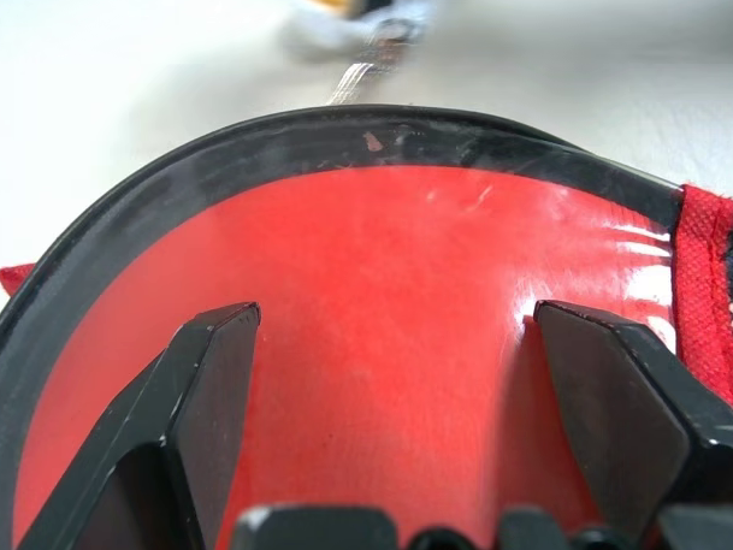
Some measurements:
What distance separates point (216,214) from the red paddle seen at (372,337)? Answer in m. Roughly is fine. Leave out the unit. 0.06
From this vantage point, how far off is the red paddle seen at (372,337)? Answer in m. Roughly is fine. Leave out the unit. 0.11
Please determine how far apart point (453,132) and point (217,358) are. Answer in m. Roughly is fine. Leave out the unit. 0.09
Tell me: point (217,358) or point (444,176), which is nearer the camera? point (217,358)
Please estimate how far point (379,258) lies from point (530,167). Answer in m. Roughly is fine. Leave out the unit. 0.05
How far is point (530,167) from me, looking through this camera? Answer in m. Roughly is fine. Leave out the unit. 0.13
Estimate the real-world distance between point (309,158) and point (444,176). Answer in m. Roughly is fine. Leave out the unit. 0.04
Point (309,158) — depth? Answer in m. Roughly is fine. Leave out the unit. 0.14
